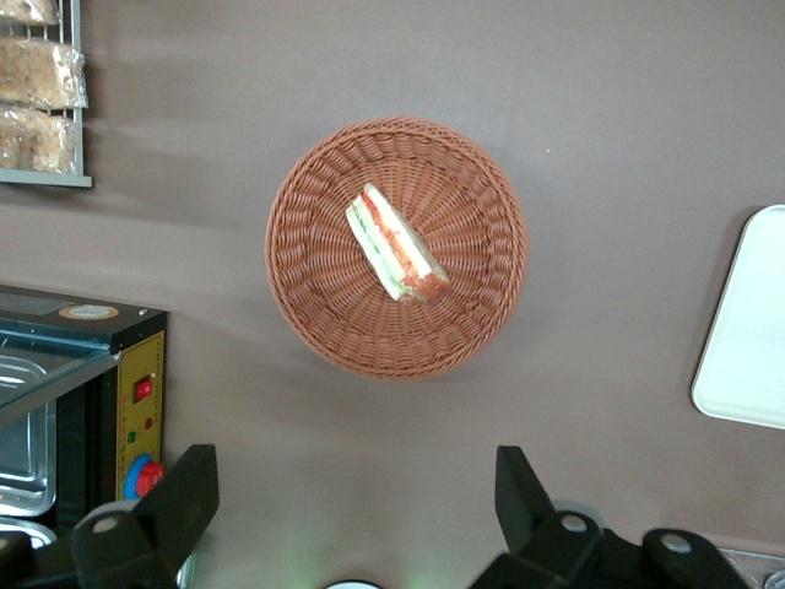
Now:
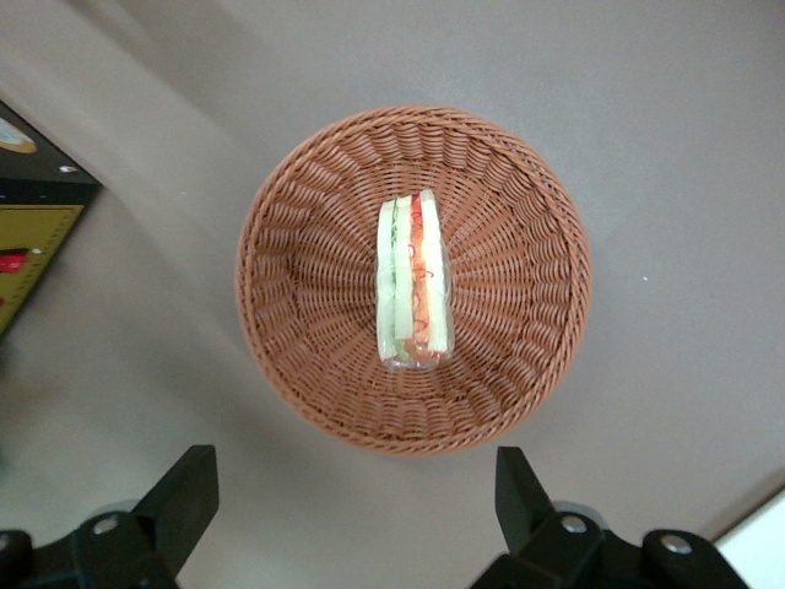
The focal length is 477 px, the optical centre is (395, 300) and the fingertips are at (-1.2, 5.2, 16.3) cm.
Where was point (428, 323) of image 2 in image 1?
[411, 261]
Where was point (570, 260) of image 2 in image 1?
[483, 170]
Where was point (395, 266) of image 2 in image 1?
[373, 242]
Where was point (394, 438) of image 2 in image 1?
[446, 356]
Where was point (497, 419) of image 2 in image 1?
[502, 302]
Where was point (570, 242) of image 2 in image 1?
[475, 159]
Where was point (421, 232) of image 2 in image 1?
[377, 212]
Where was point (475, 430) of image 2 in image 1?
[493, 318]
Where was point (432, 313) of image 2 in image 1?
[410, 254]
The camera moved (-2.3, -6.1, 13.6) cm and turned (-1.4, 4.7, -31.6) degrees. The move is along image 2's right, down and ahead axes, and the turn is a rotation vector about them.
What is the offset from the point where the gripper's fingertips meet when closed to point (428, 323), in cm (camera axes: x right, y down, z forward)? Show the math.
In image 1: (411, 261)
Lens distortion: small
Corrected for the turn = (411, 261) rotated by (1.4, -4.7, 31.6) degrees = (395, 254)
Shift in y = 254 - 323 = -69 px
Pixels from centre = 254 - 300 = -46 px
Depth = (focal length * move down - pixels from centre * move ahead) / shift = (477 * (-6.1) - (-46) * 13.6) / (-69) = (-2909.7 - (-625.6)) / (-69) = -2284.1 / (-69) = 33.1 cm
Right of the camera = (x - centre x) * depth / focal length = (428 - 395) * 33.1 / 477 = 2.3 cm
Down from the camera = (y - centre y) * depth / focal length = (323 - 300) * 33.1 / 477 = 1.6 cm
From the fingertips = (right, down, depth) - fingertips = (2.3, 1.6, 33.1) - (-1.2, 5.2, 16.3) = (3.5, -3.6, 16.8) cm
Between the fingers? no
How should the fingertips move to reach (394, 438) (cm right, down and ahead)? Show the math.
In image 1: (446, 356)
Lens distortion: small
Corrected for the turn = (446, 356) rotated by (1.4, -4.7, 31.6) degrees = (375, 352)
Shift in y = 352 - 438 = -86 px
Pixels from centre = 352 - 300 = 52 px
Depth = (focal length * move down - pixels from centre * move ahead) / shift = (477 * (-6.1) - 52 * 13.6) / (-86) = (-2909.7 - 707.2) / (-86) = -3616.9 / (-86) = 42.1 cm
Right of the camera = (x - centre x) * depth / focal length = (394 - 395) * 42.1 / 477 = -0.1 cm
Down from the camera = (y - centre y) * depth / focal length = (438 - 300) * 42.1 / 477 = 12.2 cm
From the fingertips = (right, down, depth) - fingertips = (-0.1, 12.2, 42.1) - (-1.2, 5.2, 16.3) = (1.1, 7.0, 25.8) cm
Between the fingers? no
